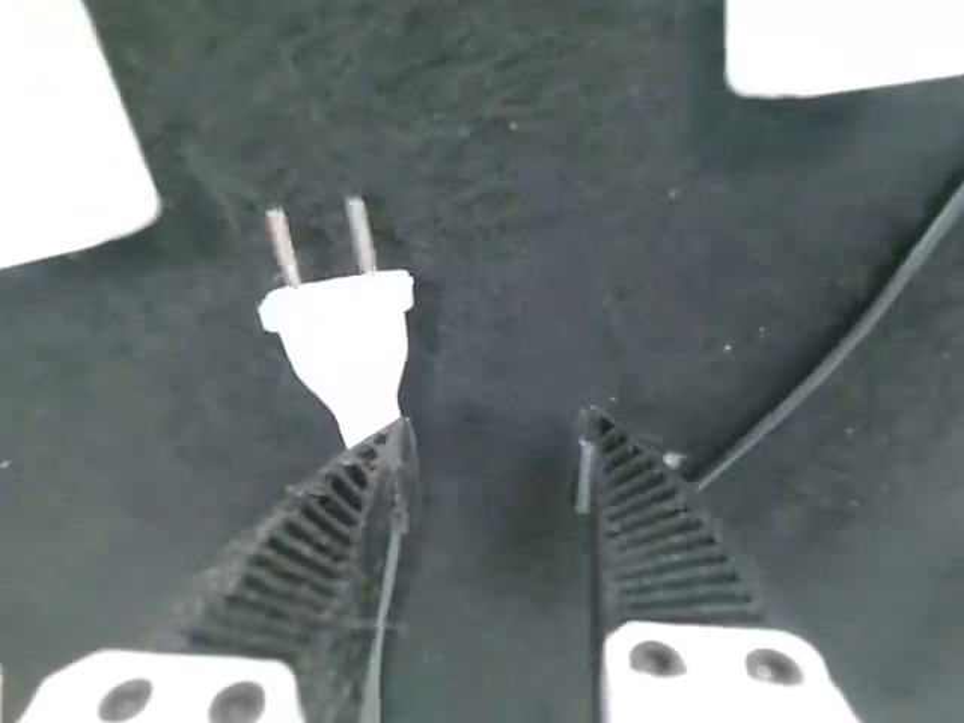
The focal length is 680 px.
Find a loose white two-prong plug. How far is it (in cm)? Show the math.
Position in the image: (344, 339)
Edge pixels: (283, 347), (402, 270)
Size in the image = √((402 − 283)² + (347 − 270)²) = 142 px
True size ≈ 2.6 cm
Distance = focal length × true size / size in the image = 680 × 2.6 / 142 = 12.5 cm
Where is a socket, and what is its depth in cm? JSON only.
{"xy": [61, 136], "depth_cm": 9.8}
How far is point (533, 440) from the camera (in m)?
0.14
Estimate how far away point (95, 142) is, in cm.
10.1
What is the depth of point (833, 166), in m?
0.12
